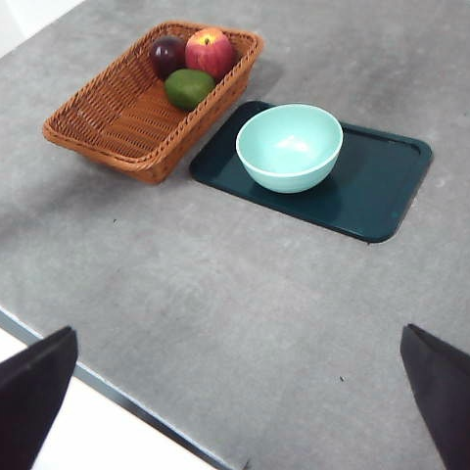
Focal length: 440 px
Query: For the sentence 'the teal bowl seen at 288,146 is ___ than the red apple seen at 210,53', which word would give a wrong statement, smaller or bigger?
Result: smaller
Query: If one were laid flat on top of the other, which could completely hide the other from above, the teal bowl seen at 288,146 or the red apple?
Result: the teal bowl
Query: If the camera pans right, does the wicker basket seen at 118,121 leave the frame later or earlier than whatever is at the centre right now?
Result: earlier
